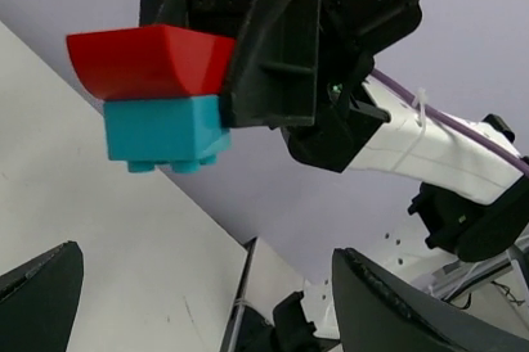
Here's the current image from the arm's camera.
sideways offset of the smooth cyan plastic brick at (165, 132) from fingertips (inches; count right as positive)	-0.5
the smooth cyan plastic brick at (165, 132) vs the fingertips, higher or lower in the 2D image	higher
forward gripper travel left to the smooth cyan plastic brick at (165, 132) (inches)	1.1
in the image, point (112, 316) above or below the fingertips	below
